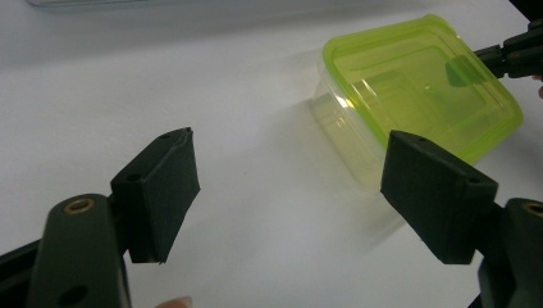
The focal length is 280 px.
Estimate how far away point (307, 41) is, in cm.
24.6
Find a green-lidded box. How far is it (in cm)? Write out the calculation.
Location: (459, 103)
Opposite edges: (319, 120), (495, 78)
Size in the image = sqrt((495 - 319)**2 + (120 - 78)**2) = 181 px
Real size ~ 14.4 cm
Distance from the camera = focal length * real size / size in the image = 280 * 14.4 / 181 = 22.3 cm
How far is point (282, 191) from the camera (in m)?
0.17
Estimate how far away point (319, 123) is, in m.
0.21
